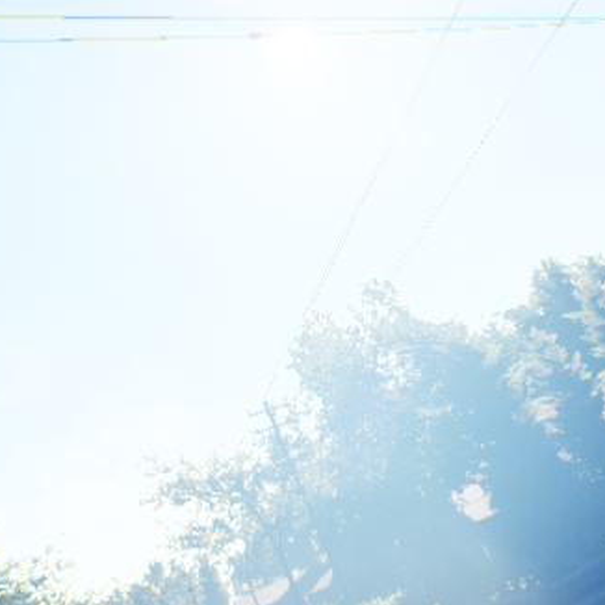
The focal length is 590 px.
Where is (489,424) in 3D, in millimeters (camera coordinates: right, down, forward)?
(6939, 4629, 21239)

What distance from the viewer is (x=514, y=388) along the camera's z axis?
70.6 ft

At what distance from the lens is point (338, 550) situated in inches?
2121

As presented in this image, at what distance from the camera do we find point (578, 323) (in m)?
74.2

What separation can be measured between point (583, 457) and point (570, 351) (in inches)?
2055

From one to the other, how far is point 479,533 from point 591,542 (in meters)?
16.8

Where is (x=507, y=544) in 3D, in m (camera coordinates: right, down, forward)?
(7.62, 9.07, 20.79)

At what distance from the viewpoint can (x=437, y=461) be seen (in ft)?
78.0

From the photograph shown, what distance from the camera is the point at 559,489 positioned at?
20.0m

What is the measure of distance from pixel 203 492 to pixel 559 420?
32441 millimetres

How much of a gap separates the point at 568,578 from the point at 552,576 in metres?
0.50

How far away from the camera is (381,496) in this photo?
2340 cm

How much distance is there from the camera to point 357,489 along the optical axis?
25908 mm

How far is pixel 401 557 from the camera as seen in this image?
142ft

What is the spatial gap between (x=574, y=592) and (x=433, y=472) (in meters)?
8.24

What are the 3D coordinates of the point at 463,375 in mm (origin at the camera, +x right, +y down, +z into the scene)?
(6392, 3052, 22913)

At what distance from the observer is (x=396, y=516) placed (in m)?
24.4
